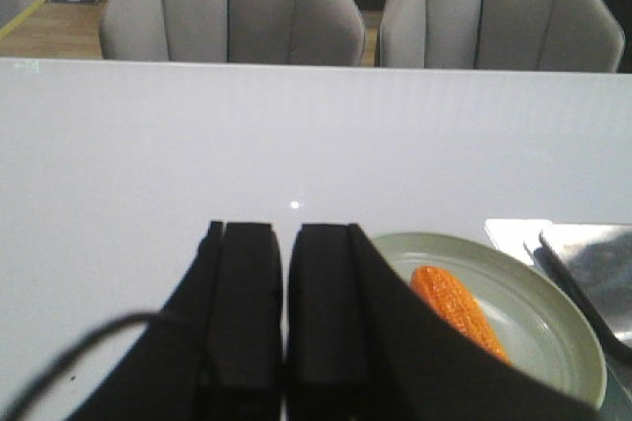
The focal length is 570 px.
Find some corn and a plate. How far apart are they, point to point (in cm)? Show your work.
Corn: pixel (441, 290), depth ≈ 41.2 cm
Plate: pixel (547, 337), depth ≈ 41.9 cm
Difference in the image plane ≈ 8.6 cm
Depth difference = 41.9 − 41.2 = 0.7 cm
Straight-line distance = √(difference in the image plane² + depth difference²) = √(8.6² + 0.7²) = 8.6 cm
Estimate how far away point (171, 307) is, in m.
0.084
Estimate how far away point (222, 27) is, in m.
1.132
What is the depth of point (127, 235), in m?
0.507
